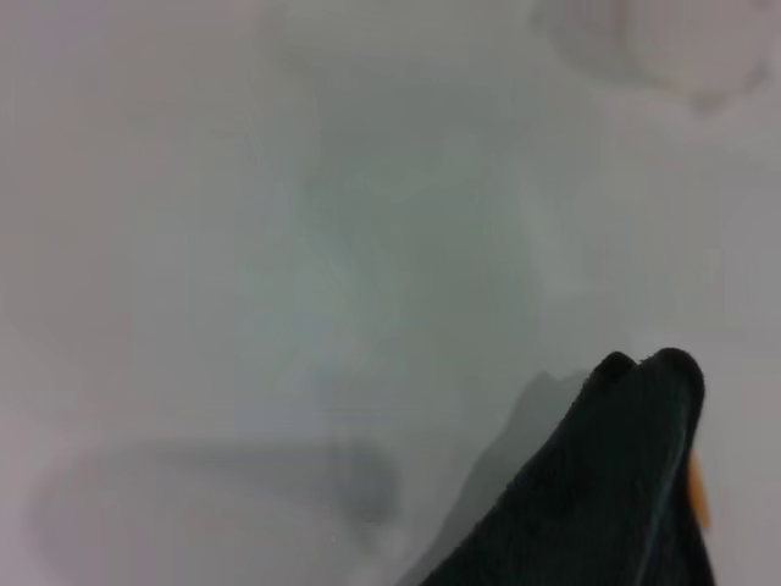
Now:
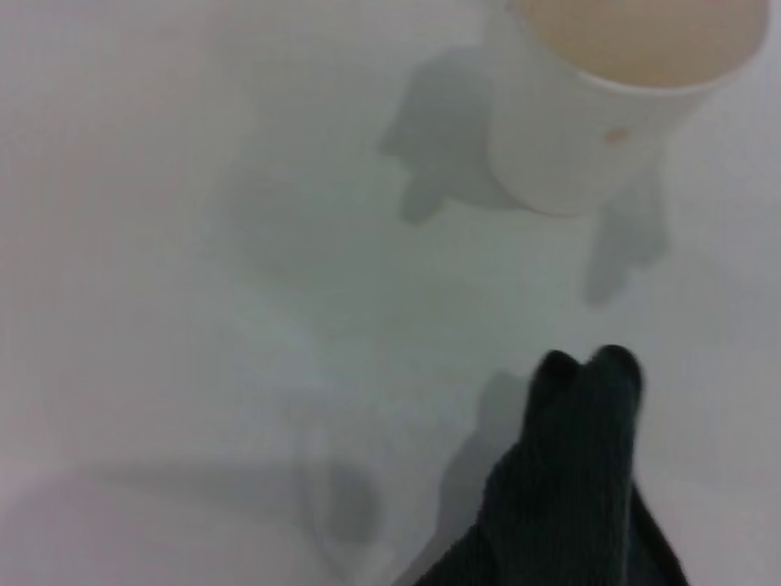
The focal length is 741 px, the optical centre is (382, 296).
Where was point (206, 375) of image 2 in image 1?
[367, 217]
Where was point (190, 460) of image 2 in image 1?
[356, 287]
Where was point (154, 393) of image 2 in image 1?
[323, 230]
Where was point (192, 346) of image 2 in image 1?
[354, 192]
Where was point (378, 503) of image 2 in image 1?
[521, 332]
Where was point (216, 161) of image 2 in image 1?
[372, 34]
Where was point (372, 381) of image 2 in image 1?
[515, 230]
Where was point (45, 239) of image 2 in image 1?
[225, 96]
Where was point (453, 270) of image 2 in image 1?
[590, 137]
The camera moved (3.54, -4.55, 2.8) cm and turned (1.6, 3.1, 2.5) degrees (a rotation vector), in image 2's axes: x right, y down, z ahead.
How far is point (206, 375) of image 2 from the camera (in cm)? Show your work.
In image 1: (367, 217)
Lens distortion: small
Without the rotation = (367, 217) rotated by (-1.6, -3.1, -2.5) degrees = (324, 239)
Disparity in y = 239 - 375 = -136 px
Pixels from centre = 239 - 296 = -57 px
Depth = (focal length * move down - pixels from centre * move ahead) / disparity = (741 * (-4.55) - (-57) * 2.8) / (-136) = (-3371.55 - (-159.6)) / (-136) = -3211.95 / (-136) = 23.6 cm
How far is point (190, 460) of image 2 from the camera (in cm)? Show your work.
In image 1: (356, 287)
Lens distortion: small
Without the rotation = (356, 287) rotated by (-1.6, -3.1, -2.5) degrees = (316, 310)
Disparity in y = 310 - 460 = -150 px
Pixels from centre = 310 - 296 = 14 px
Depth = (focal length * move down - pixels from centre * move ahead) / disparity = (741 * (-4.55) - 14 * 2.8) / (-150) = (-3371.55 - 39.2) / (-150) = -3410.75 / (-150) = 22.7 cm
